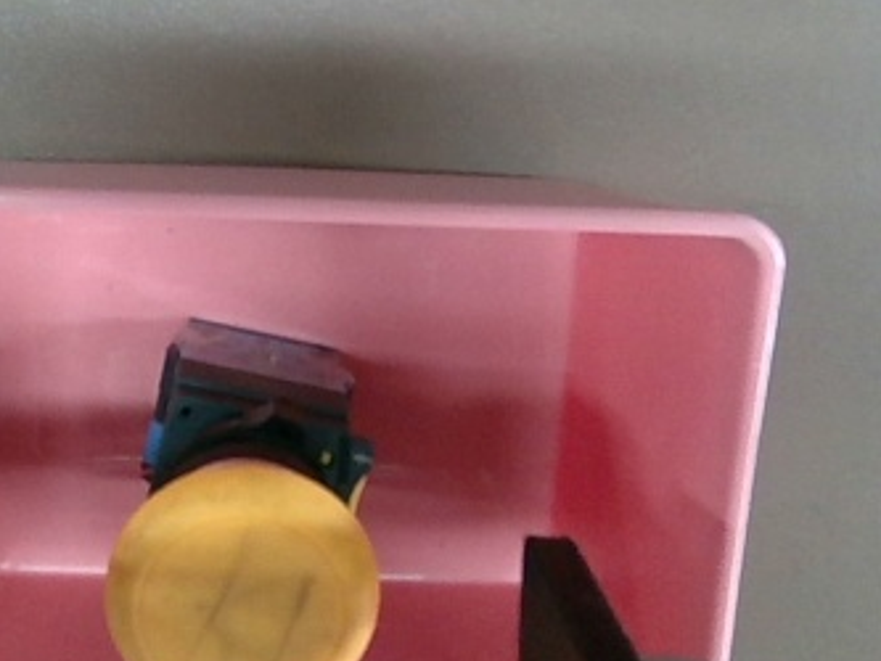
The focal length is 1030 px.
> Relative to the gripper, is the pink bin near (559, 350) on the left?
no
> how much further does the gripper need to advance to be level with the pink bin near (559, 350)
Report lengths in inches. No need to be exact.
2 in
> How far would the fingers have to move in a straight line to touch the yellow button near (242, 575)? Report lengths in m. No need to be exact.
0.02 m
